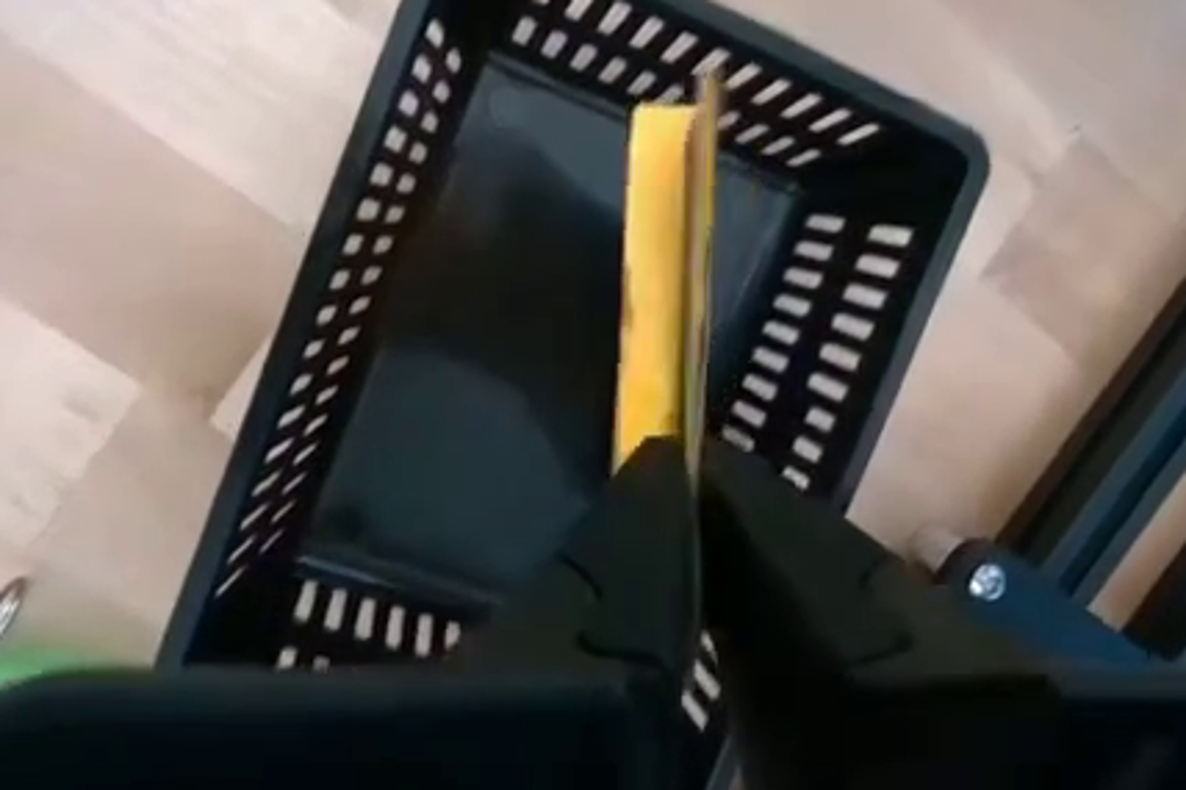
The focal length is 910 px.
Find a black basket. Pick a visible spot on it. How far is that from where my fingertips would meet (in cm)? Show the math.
Where the fingertips would meet: pixel (701, 478), depth ≈ 10.9 cm
Black basket: pixel (425, 444), depth ≈ 21.7 cm
Ahead = object depth - fingertip depth = 21.7 - 10.9 = 10.8 cm
Right of the fingertips ≈ -5.6 cm
Down from the fingertips ≈ 1.0 cm
Distance = √(ahead² + right² + down²) = √(10.8² + (-5.6)² + 1.0²) = 12.2 cm
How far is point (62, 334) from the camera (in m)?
0.197
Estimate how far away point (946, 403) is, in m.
0.245
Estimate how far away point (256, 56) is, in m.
0.197
